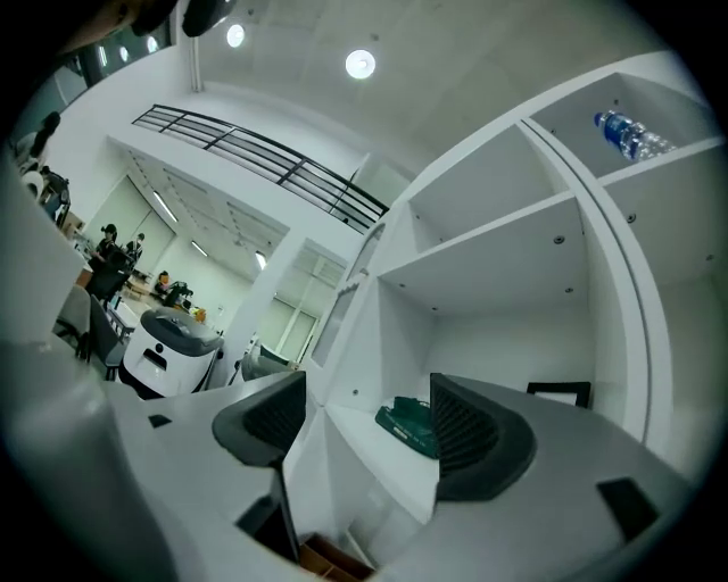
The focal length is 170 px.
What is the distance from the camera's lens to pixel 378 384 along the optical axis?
14.60 inches

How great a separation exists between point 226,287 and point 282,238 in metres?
4.06

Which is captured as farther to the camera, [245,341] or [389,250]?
[245,341]

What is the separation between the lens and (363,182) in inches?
121.25

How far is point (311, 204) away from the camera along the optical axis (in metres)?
1.95

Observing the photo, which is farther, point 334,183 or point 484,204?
point 334,183

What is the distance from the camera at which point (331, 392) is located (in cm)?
31.8

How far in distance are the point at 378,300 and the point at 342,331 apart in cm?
11.0

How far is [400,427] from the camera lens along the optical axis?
9.30 inches

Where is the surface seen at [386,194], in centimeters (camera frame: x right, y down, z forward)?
(43.5, -198.5, 327.1)

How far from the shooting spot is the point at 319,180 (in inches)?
89.32

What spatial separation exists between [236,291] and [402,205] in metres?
6.29

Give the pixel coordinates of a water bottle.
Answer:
(631,135)

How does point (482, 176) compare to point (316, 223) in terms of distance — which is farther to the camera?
point (316, 223)

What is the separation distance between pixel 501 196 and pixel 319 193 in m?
2.44

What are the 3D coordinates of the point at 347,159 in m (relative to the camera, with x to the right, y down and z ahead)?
(-0.327, -2.446, 2.741)

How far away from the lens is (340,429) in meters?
0.23

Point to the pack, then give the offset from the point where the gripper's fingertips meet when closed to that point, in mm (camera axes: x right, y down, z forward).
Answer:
(408, 424), offset (79, 166, 129)

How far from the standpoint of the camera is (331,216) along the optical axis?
2023 mm
